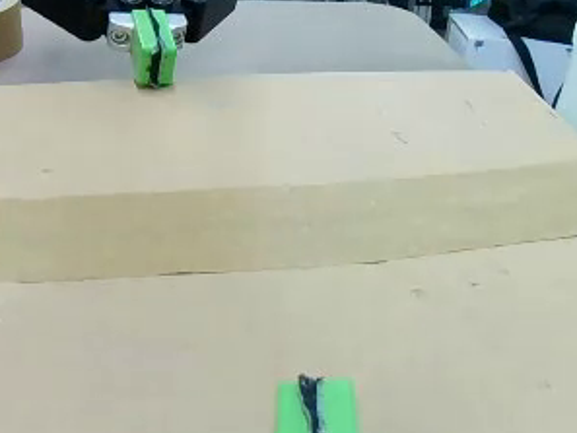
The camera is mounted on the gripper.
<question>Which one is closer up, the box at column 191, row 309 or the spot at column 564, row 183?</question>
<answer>The box at column 191, row 309</answer>
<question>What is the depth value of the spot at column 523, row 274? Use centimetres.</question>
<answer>Approximately 22.5 centimetres</answer>
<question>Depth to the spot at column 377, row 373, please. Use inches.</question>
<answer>Approximately 7.3 inches</answer>
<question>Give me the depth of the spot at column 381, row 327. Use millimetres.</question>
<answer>Approximately 202 millimetres</answer>
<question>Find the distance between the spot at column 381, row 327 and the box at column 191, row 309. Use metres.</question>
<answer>Approximately 0.056 metres</answer>
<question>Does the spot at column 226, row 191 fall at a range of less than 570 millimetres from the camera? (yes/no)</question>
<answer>Yes</answer>
